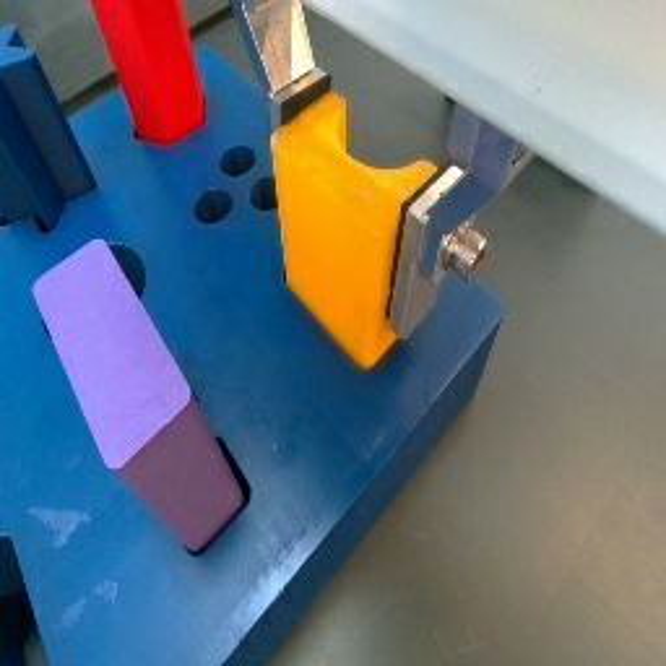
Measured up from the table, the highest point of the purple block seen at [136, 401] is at 100 mm.
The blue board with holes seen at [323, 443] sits 140 mm from the camera.
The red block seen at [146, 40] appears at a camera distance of 188 mm.
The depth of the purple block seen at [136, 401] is 92 mm.
